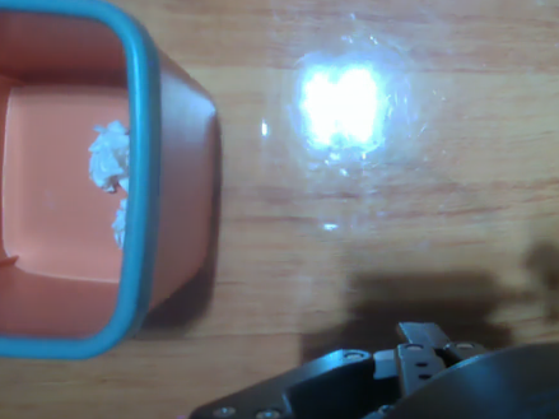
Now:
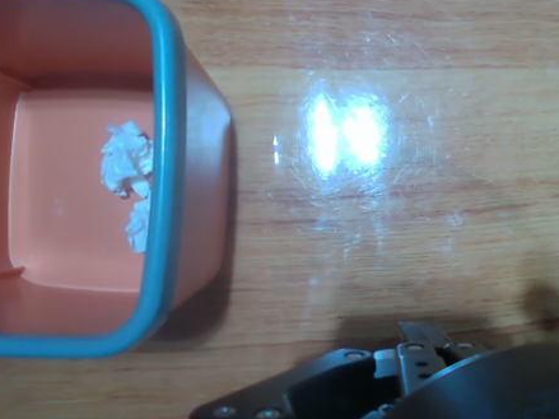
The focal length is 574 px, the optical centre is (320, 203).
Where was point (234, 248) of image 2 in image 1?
[218, 243]
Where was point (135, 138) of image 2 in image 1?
[121, 136]
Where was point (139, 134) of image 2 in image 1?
[125, 133]
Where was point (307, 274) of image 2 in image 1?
[287, 269]
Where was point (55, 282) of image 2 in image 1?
[47, 271]
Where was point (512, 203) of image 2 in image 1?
[487, 205]
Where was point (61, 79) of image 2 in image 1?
[51, 76]
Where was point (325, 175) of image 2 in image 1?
[306, 174]
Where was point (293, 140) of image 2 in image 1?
[276, 139]
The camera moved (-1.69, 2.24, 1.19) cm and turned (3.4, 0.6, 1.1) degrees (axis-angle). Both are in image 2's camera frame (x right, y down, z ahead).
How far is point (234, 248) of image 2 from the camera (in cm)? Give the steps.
In image 1: (218, 243)
Lens distortion: small
Corrected for the turn = (218, 243) rotated by (-3.4, -0.6, -1.1) degrees = (212, 280)
Shift in y = 280 - 248 = 32 px
Pixels from centre = 280 - 203 = 77 px
Depth = (focal length * move down - pixels from centre * move ahead) / shift = (574 * 2.24 - 77 * 1.19) / 32 = (1285.76 - 91.63) / 32 = 1194.13 / 32 = 37.3 cm
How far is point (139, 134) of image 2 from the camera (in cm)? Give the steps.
In image 1: (125, 133)
Lens distortion: small
Corrected for the turn = (125, 133) rotated by (-3.4, -0.6, -1.1) degrees = (118, 171)
Shift in y = 171 - 134 = 37 px
Pixels from centre = 171 - 203 = -32 px
Depth = (focal length * move down - pixels from centre * move ahead) / shift = (574 * 2.24 - (-32) * 1.19) / 37 = (1285.76 - (-38.08)) / 37 = 1323.84 / 37 = 35.8 cm
